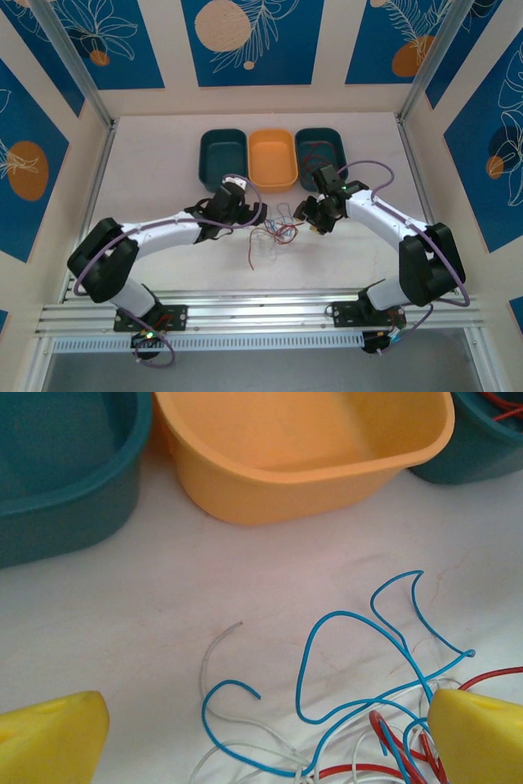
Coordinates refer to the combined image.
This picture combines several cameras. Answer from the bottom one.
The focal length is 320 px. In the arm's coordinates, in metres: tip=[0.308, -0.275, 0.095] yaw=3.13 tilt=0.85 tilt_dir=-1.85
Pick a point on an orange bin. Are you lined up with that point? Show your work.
Orange bin: at (269, 499)
Going straight down, the gripper lands at: (225, 708)
Error right in the image ≈ 0.011 m
Error up in the image ≈ 0.096 m
Image right, in the arm's axes = (cos(yaw), sin(yaw)) = (cos(3.13), sin(3.13)) = (-1.000, 0.012)
Image up, in the arm's axes = (-sin(yaw), cos(yaw)) = (-0.012, -1.000)
Move = error right × image right + error up × image up = 0.011 × (-1.000, 0.012) + 0.096 × (-0.012, -1.000) = (-0.012, -0.096) m
Target = tip + move = (0.308, -0.275) + (-0.012, -0.096) = (0.296, -0.371) m
Length of the move = √((-0.012)² + (-0.096)²) = 0.097 m
Lined up (within 0.02 m)? 0.097 ≥ 0.02, so no
